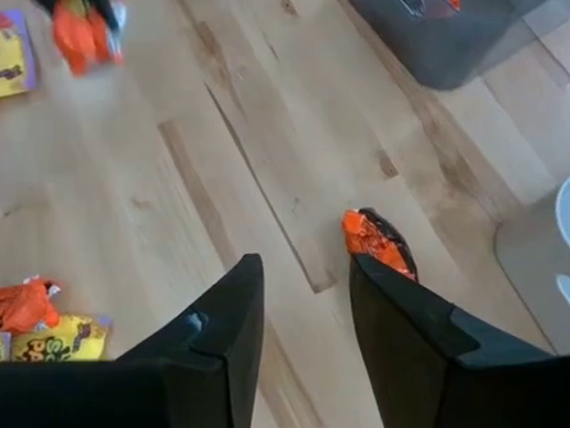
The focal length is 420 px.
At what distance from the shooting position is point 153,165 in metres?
0.284

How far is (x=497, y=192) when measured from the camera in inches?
10.78

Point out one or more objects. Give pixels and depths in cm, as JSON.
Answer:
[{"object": "orange packet", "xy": [381, 244], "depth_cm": 25.3}]

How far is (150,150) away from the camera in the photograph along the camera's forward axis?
0.287m

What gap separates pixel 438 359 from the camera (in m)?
0.064

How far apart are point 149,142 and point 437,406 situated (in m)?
0.265

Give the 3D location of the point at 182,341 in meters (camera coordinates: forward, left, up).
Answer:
(0.061, 0.015, -0.019)

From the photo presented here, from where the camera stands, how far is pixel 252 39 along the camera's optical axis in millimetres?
306

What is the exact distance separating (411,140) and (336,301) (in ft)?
0.394

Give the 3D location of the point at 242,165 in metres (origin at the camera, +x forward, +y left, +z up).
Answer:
(0.283, 0.029, 0.033)

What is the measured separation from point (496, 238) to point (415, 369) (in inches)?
8.72

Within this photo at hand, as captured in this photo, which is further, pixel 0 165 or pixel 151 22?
pixel 151 22

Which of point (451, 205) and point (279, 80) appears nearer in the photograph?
point (451, 205)

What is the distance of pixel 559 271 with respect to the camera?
0.662 feet

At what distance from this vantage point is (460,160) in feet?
0.918

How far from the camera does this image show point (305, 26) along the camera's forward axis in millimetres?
307

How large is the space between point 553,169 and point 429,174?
82 millimetres

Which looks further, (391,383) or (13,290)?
(13,290)
